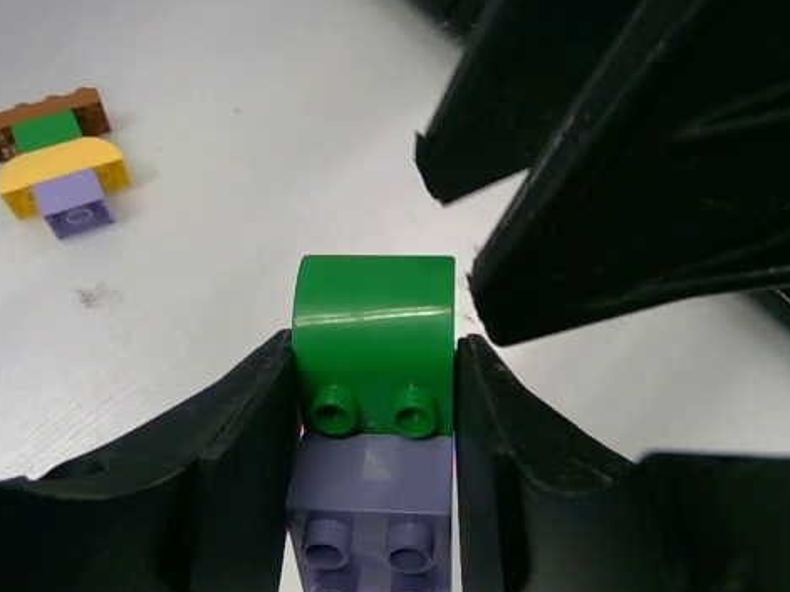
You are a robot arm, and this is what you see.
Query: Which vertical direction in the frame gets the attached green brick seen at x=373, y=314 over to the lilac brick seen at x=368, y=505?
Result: Down
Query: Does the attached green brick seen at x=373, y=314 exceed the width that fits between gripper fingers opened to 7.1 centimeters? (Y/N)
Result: N
